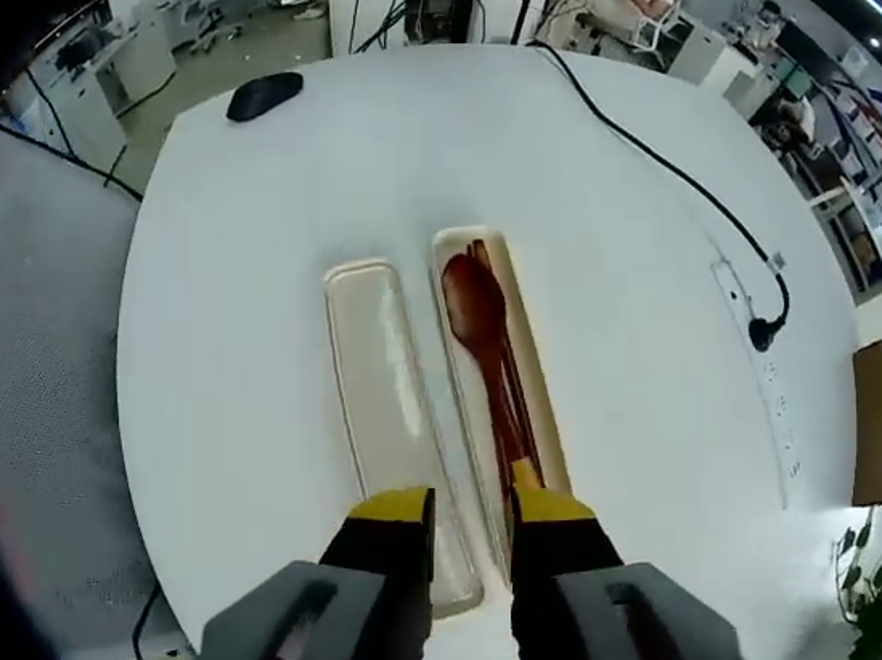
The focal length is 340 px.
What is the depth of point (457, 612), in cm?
16.0
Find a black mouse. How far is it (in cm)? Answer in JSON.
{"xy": [262, 93], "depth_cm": 26.3}
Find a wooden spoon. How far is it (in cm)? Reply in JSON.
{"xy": [476, 307], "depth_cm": 20.6}
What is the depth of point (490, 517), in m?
0.18
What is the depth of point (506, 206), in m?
0.26
